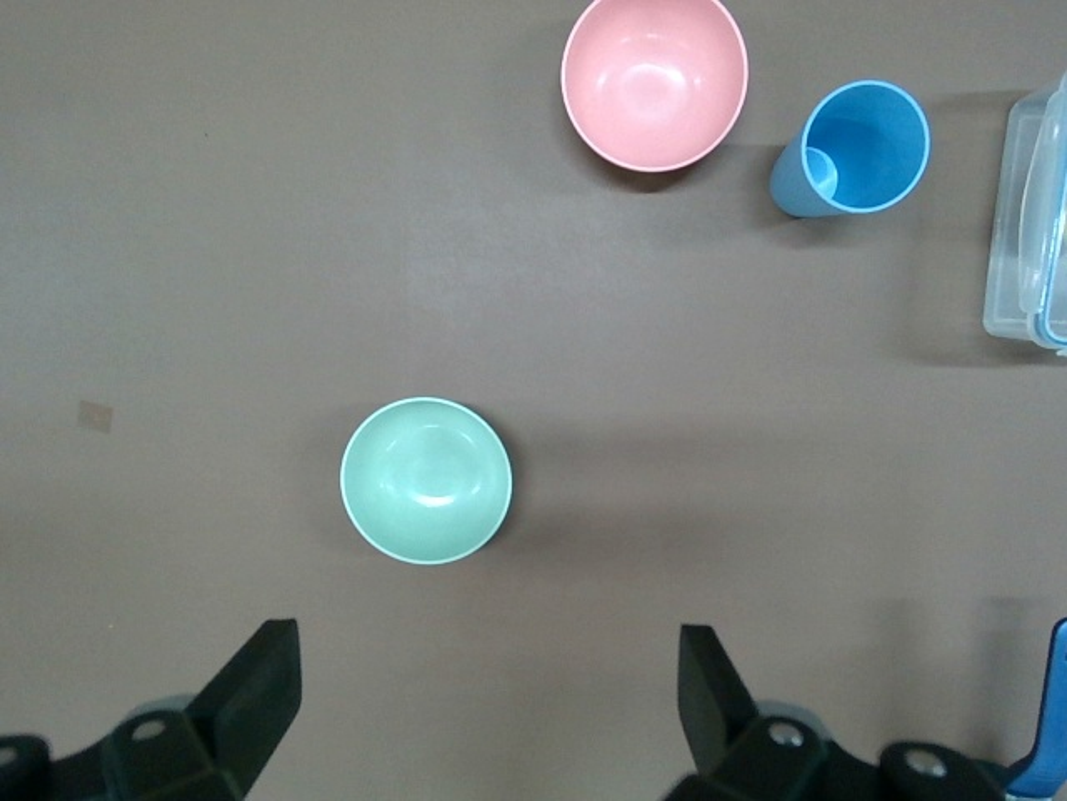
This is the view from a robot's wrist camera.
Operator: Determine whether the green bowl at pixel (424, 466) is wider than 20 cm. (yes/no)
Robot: no
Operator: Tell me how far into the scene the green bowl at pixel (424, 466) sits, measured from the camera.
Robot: Measured from the camera, the green bowl at pixel (424, 466) is 55.9 cm away.
